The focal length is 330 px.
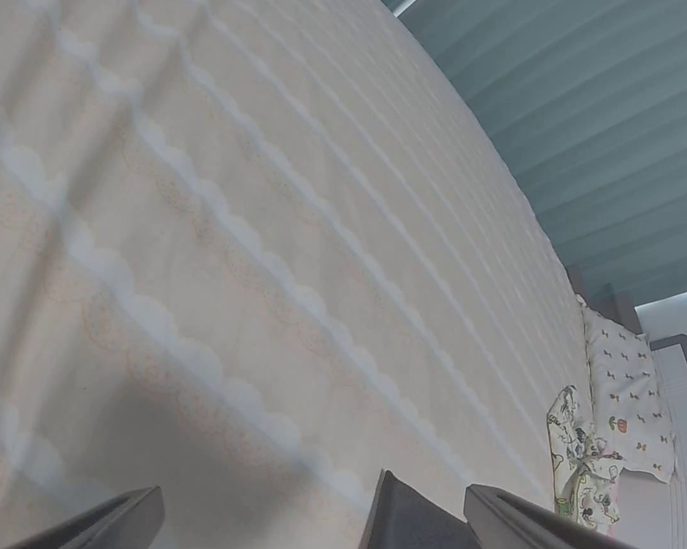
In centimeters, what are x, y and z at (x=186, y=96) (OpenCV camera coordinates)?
(-10.2, -12.5, 19.8)

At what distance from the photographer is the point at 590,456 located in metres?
0.487

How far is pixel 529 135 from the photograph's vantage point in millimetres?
1281

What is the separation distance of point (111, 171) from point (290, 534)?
20.8 centimetres

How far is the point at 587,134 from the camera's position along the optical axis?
1.176m

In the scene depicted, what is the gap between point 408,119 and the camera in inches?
19.40

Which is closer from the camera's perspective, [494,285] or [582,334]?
[494,285]

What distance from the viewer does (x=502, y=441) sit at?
33.0 cm

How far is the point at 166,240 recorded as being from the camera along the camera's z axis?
151 mm

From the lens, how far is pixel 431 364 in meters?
0.275

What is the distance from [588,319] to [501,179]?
2.545ft

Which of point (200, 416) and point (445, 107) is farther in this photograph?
point (445, 107)

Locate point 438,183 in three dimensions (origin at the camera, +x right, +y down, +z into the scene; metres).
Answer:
(0.134, -0.130, 0.462)

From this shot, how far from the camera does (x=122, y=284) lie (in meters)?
0.127

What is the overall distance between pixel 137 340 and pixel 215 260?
2.39 inches

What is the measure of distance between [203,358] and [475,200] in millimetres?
554

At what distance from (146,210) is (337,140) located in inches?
8.15

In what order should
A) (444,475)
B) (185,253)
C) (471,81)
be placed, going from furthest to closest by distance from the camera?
1. (471,81)
2. (444,475)
3. (185,253)

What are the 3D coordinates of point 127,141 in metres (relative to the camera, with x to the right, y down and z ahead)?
(-0.115, -0.078, 0.155)

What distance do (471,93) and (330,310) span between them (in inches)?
56.15

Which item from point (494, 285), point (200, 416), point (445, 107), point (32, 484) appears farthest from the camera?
point (445, 107)

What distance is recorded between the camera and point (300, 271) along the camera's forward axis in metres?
0.208
